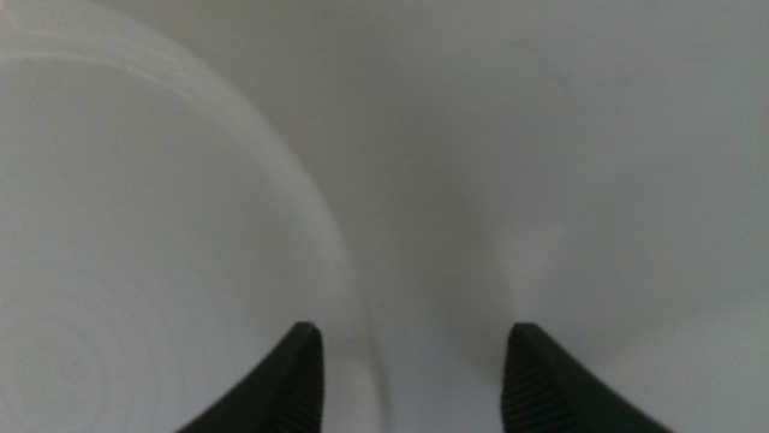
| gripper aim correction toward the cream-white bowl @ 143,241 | 6.9 centimeters left, then 1.6 centimeters up |
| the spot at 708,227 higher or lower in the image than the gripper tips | higher |
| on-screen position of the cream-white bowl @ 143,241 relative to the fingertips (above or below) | above |
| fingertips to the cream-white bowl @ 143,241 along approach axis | 3.0 centimeters |
